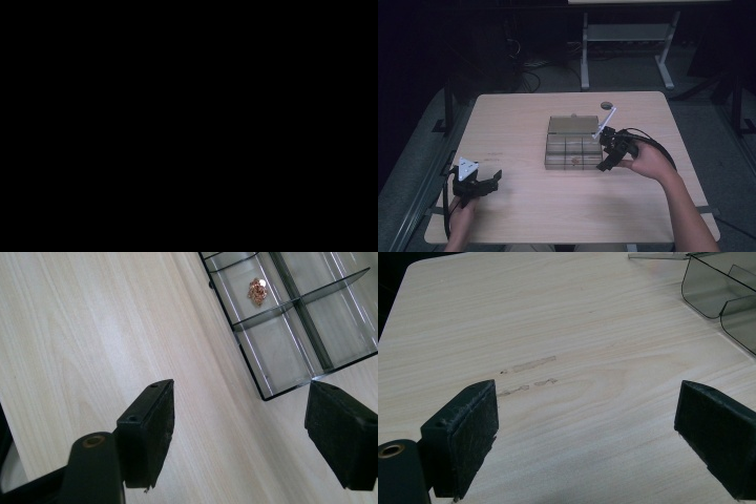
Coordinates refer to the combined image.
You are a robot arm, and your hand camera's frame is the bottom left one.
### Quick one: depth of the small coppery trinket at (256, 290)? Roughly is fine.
20 centimetres.

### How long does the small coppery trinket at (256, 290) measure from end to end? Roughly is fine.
2 centimetres.

